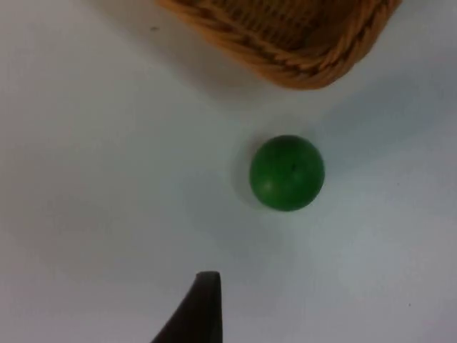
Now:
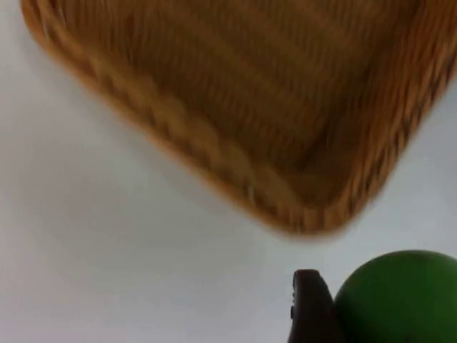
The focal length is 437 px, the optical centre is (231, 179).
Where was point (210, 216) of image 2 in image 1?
[205, 109]
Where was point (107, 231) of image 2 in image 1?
[104, 127]
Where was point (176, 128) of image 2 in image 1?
out of view
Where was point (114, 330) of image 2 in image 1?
[118, 221]
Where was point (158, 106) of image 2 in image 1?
out of view
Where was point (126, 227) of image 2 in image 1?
[123, 122]
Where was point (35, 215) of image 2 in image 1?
[32, 114]
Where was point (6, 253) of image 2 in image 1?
[6, 152]
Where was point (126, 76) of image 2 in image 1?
out of view
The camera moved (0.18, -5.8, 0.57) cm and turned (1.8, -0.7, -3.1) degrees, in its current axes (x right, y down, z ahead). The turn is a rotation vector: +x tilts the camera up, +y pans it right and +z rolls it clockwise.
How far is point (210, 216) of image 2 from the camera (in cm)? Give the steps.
Match in image 1: (205, 109)
Lens distortion: small
Without the rotation = (205, 109) rotated by (-1.8, 0.7, 3.1) degrees = (214, 122)
Parallax in y = 122 - 216 = -94 px
Pixels from centre = 122 - 179 = -57 px
Depth = (focal length * move down - pixels from centre * move ahead) / parallax = (437 * (-5.8) - (-57) * 0.57) / (-94) = (-2534.6 - (-32.49)) / (-94) = -2502.11 / (-94) = 26.6 cm
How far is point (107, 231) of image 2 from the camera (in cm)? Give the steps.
Match in image 1: (104, 127)
Lens distortion: small
Without the rotation = (104, 127) rotated by (-1.8, 0.7, 3.1) degrees = (113, 134)
Parallax in y = 134 - 231 = -97 px
Pixels from centre = 134 - 179 = -45 px
Depth = (focal length * move down - pixels from centre * move ahead) / parallax = (437 * (-5.8) - (-45) * 0.57) / (-97) = (-2534.6 - (-25.65)) / (-97) = -2508.95 / (-97) = 25.9 cm
